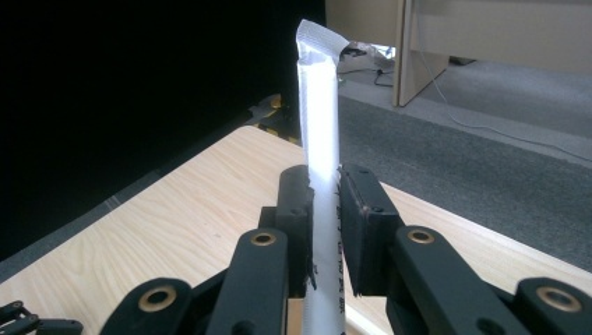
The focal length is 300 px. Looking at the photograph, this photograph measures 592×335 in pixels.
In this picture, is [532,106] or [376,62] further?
[376,62]

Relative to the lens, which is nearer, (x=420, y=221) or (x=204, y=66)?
(x=420, y=221)

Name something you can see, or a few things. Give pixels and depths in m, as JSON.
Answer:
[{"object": "white glossy plastic sachet", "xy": [319, 140], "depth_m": 0.104}]

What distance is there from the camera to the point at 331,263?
9.1 centimetres

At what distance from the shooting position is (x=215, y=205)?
1.487ft

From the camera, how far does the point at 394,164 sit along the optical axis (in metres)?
1.415

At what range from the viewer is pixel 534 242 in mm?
1039

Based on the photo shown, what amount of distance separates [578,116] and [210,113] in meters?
1.750

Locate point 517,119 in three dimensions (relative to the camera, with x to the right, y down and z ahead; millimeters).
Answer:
(1129, -250, 1524)

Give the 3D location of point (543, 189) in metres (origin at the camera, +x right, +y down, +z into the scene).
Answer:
(0.986, 0.081, 1.188)

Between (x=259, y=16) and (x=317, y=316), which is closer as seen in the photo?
(x=317, y=316)

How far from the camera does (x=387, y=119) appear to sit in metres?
1.684

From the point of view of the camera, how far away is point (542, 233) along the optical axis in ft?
3.465

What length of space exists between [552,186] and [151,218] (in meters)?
1.442

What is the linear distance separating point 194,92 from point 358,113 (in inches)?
38.63

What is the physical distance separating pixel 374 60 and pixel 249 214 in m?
2.109

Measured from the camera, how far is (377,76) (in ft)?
6.818

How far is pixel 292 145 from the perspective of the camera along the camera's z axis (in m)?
0.536
